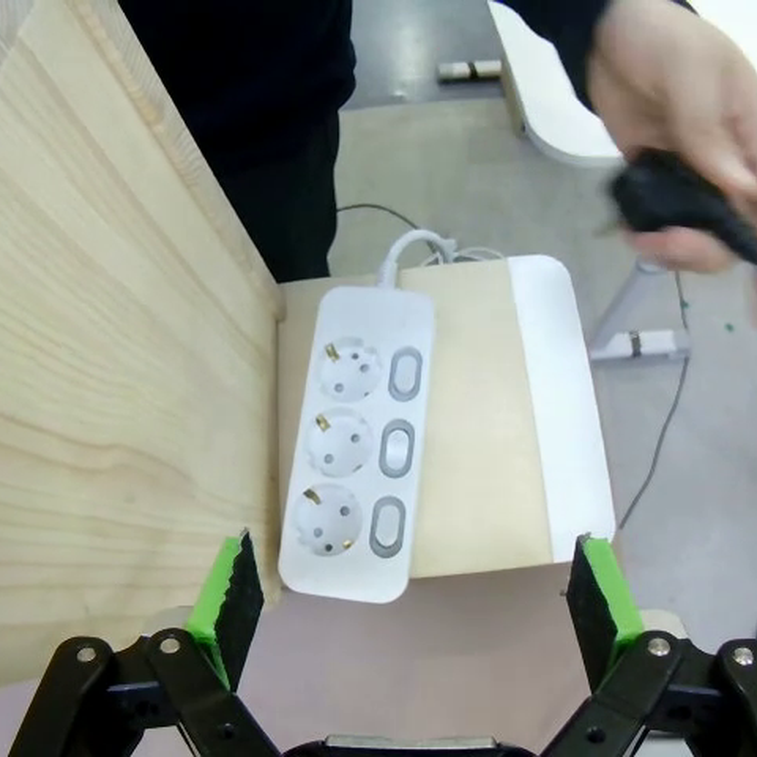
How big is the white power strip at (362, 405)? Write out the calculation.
Physical size: about 17.4 cm
Edge pixels: (340, 597), (376, 290)
Size in the image = sqrt((376 - 340)^2 + (597 - 290)^2) = 309 px
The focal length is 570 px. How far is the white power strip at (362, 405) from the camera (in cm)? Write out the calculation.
Depth = focal length * physical size / size in the image = 570 * 17.4 / 309 = 32.1 cm
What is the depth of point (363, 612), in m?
0.366
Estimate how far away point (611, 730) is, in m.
0.067
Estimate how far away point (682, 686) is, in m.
0.078
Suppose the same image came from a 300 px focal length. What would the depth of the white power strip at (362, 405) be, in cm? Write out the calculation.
Depth = focal length * physical size / size in the image = 300 * 17.4 / 309 = 16.9 cm
